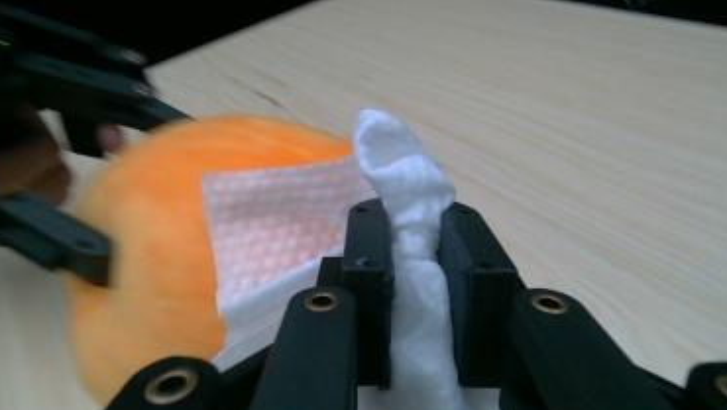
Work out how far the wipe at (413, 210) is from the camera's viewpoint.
10.1 cm

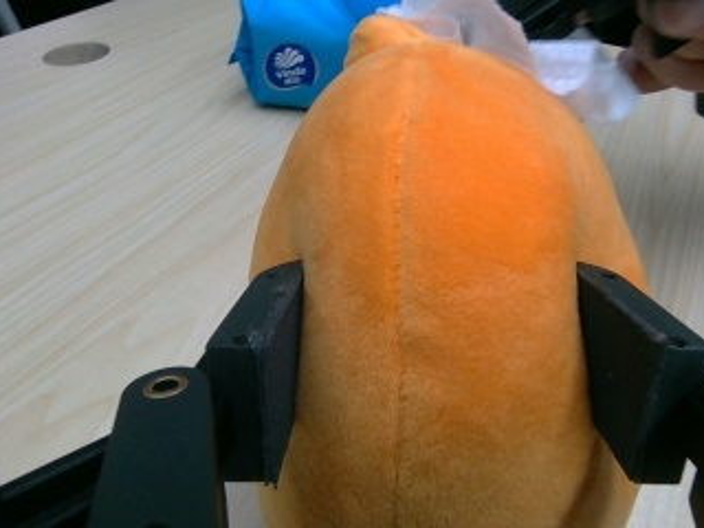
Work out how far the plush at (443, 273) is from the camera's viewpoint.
7.4 cm

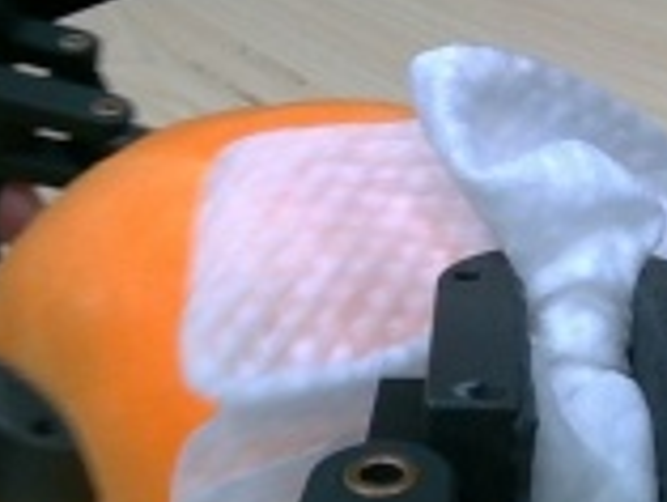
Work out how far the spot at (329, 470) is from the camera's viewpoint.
7.0 cm

